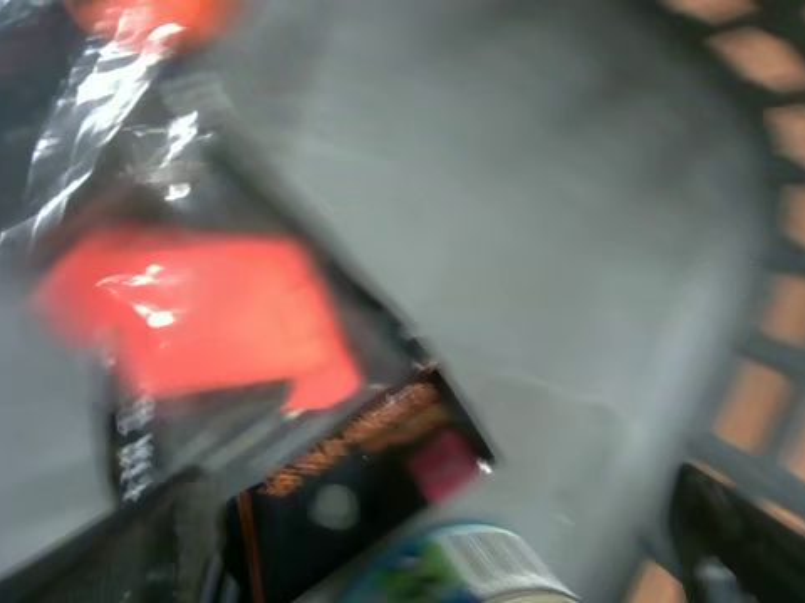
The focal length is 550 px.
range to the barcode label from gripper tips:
6.0cm
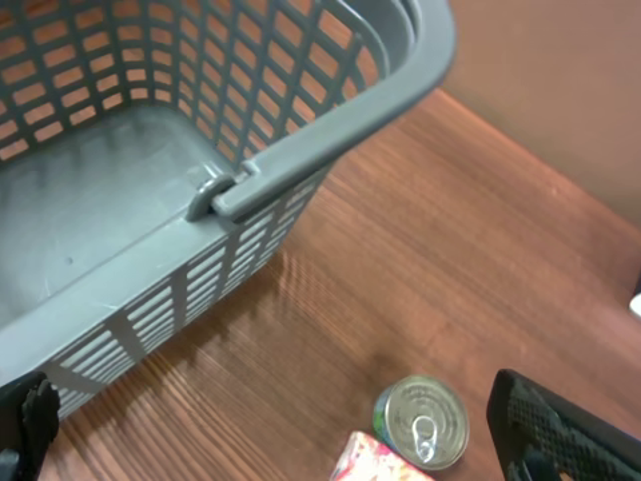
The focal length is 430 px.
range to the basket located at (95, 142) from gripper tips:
41.2cm
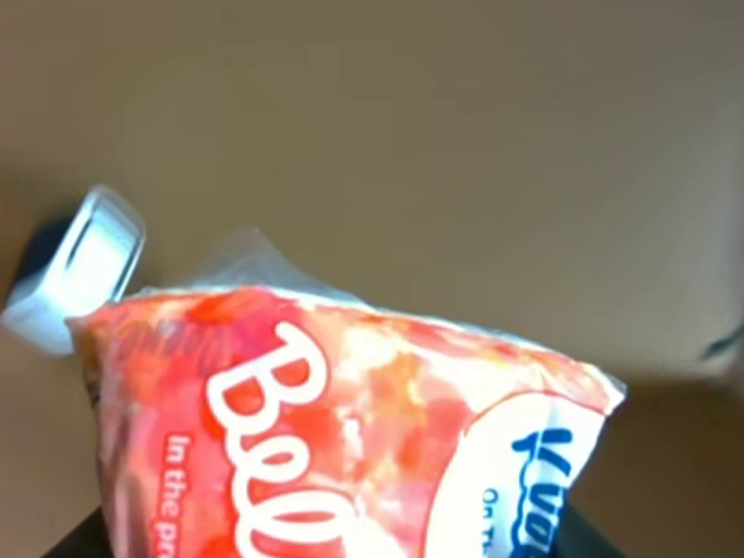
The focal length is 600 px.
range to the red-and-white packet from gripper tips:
3.7cm
